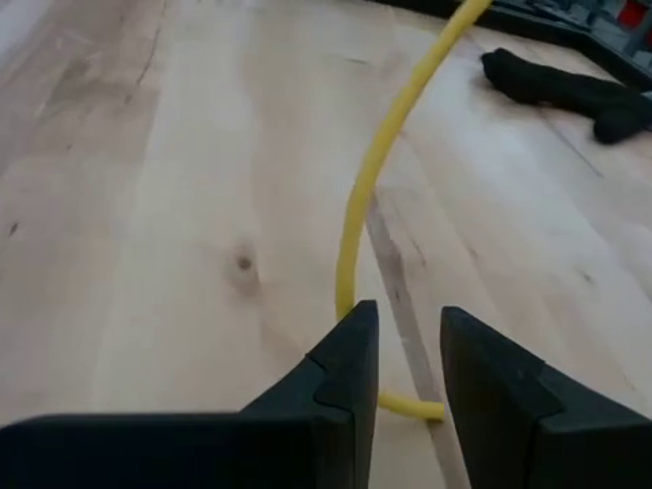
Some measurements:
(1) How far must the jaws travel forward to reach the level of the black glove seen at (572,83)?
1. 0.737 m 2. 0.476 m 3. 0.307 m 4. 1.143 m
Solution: 3
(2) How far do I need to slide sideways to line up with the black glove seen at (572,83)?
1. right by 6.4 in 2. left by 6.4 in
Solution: 1
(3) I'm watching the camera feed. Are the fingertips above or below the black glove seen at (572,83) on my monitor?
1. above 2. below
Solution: 2
